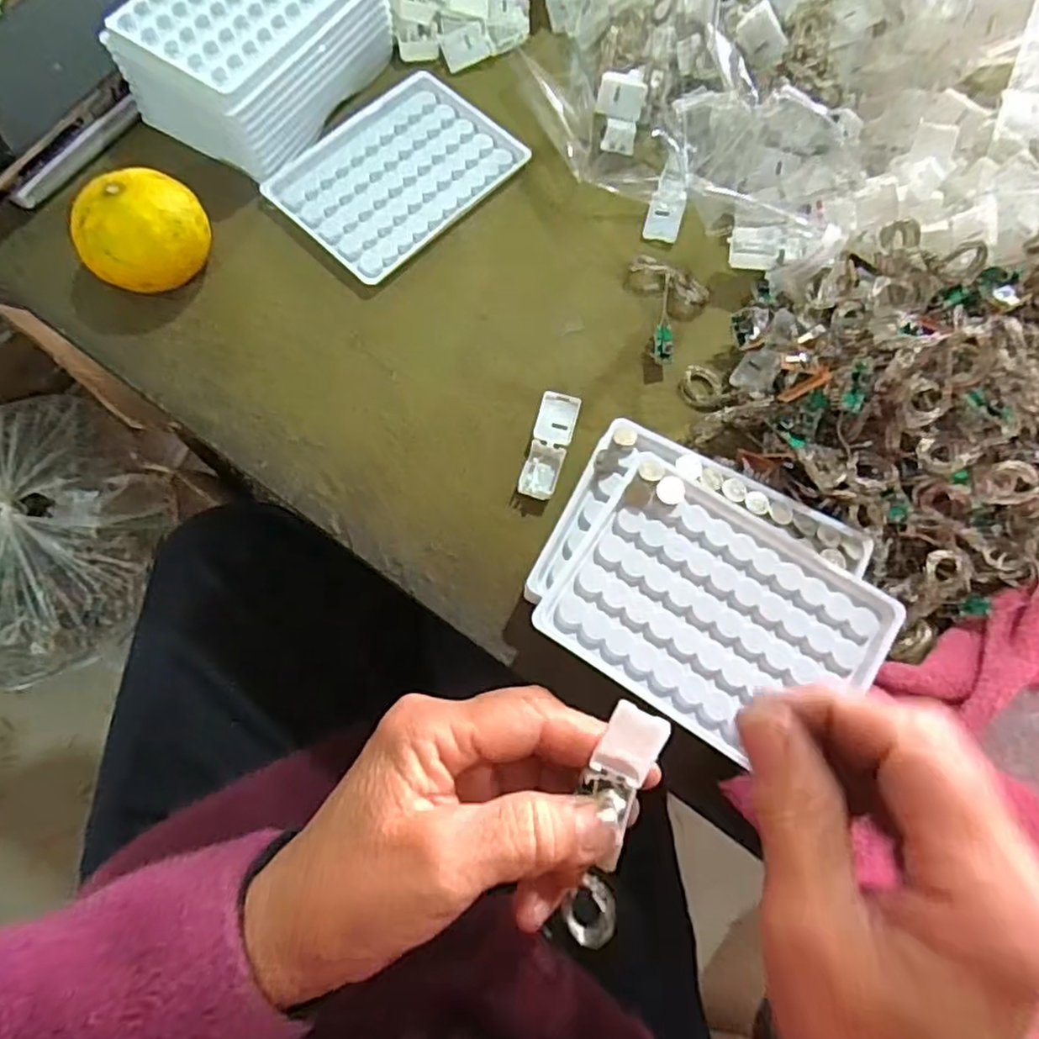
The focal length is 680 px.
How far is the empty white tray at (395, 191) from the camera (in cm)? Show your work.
Endpoints: (312, 239), (475, 107)
True size ≈ 12.2 cm
Size in pixels = √((475 - 312)² + (239 - 107)²) = 210 px
Depth = focal length · true size / size in pixels = 680 · 12.2 / 210 = 39.5 cm
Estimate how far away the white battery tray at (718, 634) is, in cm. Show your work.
Endpoints: (601, 513), (869, 687)
True size ≈ 13.5 cm
Size in pixels = √((869 - 601)² + (687 - 513)²) = 320 px
Depth = focal length · true size / size in pixels = 680 · 13.5 / 320 = 28.7 cm
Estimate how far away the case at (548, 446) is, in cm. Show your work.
Endpoints: (564, 394), (533, 500)
True size ≈ 5.5 cm
Size in pixels = √((564 - 533)² + (500 - 394)²) = 110 px
Depth = focal length · true size / size in pixels = 680 · 5.5 / 110 = 34.0 cm
